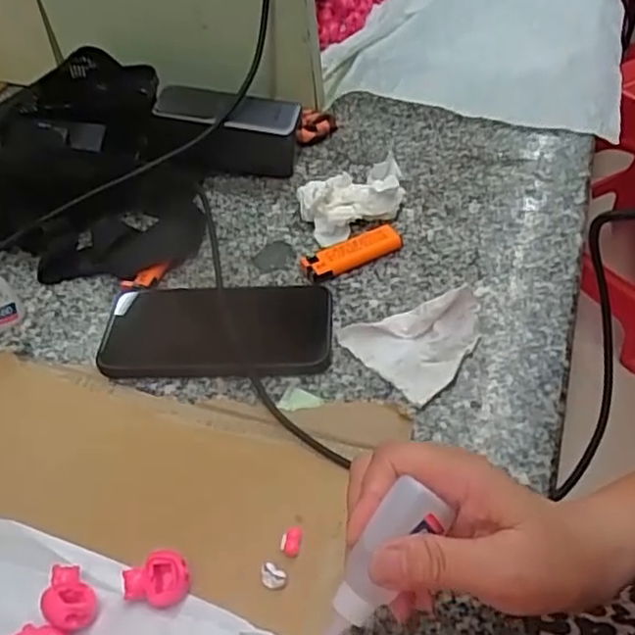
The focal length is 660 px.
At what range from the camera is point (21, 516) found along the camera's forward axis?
1.244ft

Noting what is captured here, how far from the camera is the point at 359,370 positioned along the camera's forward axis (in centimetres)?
44.8

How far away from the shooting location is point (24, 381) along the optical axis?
0.462 m

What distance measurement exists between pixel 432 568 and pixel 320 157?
0.458 m

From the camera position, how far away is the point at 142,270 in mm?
530

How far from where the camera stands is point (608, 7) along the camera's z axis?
81.0 cm

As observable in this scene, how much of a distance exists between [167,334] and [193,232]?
124mm

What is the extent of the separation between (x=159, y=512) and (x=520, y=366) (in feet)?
0.818

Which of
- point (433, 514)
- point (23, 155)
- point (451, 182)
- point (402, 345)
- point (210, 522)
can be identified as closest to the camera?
point (433, 514)

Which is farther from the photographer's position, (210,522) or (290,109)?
(290,109)

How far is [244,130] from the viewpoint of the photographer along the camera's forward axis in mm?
588

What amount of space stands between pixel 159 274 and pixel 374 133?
0.882 ft

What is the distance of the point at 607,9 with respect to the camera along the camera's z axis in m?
0.805

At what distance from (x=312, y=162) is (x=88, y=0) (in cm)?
31.0

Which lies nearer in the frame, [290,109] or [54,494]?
[54,494]

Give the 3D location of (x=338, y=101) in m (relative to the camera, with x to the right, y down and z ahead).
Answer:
(0.022, -0.228, 0.693)

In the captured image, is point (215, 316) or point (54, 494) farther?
point (215, 316)

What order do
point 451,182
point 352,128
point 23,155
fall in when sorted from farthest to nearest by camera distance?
point 352,128 > point 451,182 > point 23,155

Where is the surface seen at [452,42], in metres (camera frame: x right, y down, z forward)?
(0.154, -0.315, 0.751)

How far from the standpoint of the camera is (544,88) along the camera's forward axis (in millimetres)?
692

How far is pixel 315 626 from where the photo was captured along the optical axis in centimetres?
33.1

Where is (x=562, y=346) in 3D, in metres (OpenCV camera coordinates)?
(0.168, 0.020, 0.448)

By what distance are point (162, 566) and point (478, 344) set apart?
249 mm
